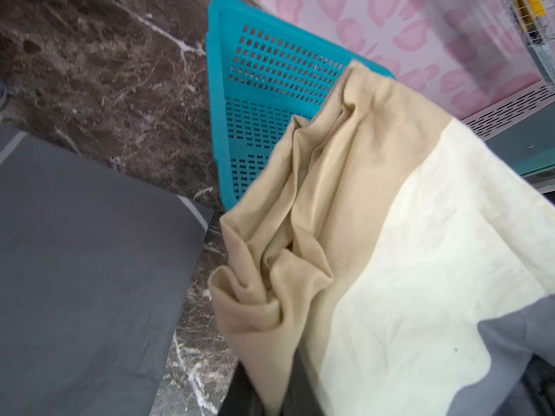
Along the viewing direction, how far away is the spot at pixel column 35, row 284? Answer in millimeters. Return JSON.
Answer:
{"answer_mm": 210}
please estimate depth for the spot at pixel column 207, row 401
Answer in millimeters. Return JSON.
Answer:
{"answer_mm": 254}
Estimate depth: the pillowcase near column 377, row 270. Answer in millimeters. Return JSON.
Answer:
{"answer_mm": 113}
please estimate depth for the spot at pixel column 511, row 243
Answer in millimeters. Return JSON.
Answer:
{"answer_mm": 123}
